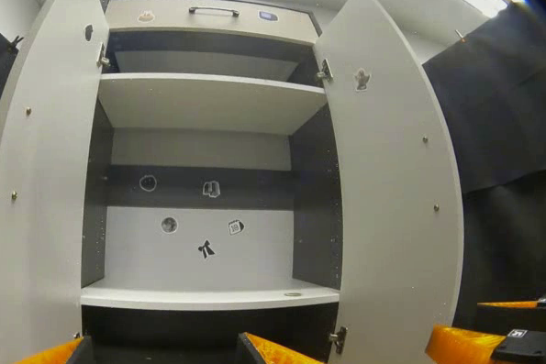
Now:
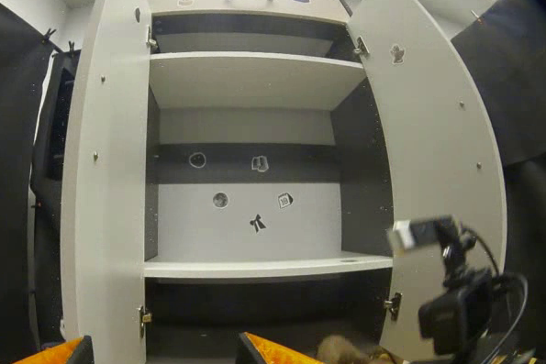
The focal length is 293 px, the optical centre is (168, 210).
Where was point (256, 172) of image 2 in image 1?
[207, 198]
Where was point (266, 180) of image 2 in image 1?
[218, 205]
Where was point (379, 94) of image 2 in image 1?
[338, 122]
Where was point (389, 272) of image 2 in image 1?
[335, 307]
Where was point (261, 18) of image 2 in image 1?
[223, 37]
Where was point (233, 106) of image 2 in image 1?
[188, 128]
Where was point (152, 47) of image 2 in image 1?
[104, 66]
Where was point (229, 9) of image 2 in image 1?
[191, 27]
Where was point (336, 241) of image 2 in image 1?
[286, 270]
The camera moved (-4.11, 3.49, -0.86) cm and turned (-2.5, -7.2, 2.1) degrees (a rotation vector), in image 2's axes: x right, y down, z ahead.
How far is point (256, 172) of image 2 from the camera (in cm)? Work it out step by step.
In image 1: (207, 198)
Lens distortion: too large to triangulate
Depth by eye ≈ 74.8 cm
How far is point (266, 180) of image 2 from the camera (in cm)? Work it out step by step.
In image 1: (218, 205)
Lens distortion: too large to triangulate
Depth by eye ≈ 74.4 cm
